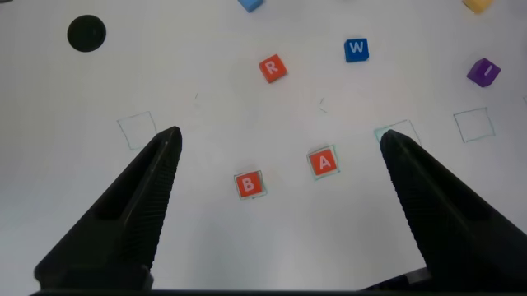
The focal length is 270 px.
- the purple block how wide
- 3.4 centimetres
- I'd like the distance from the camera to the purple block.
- 38.4 centimetres
